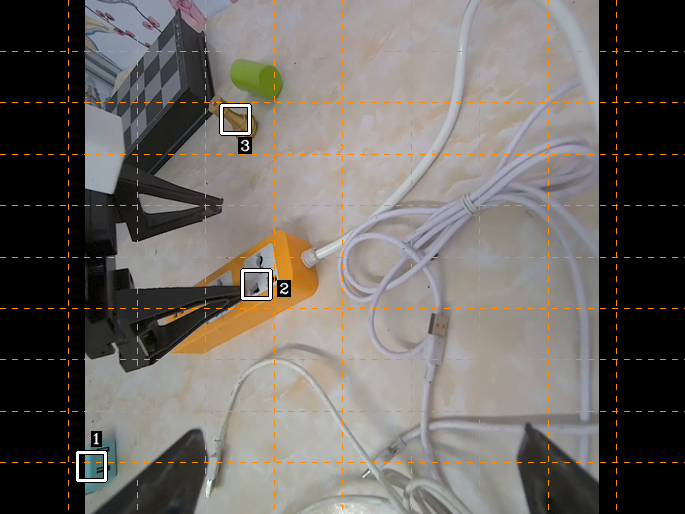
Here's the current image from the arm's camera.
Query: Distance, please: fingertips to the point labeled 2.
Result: about 17.8 centimeters
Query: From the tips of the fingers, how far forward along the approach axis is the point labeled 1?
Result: about 14.9 centimeters
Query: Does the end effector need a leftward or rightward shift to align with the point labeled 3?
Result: left
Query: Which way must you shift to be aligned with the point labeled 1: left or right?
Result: left
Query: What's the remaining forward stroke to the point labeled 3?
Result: about 30.1 centimeters
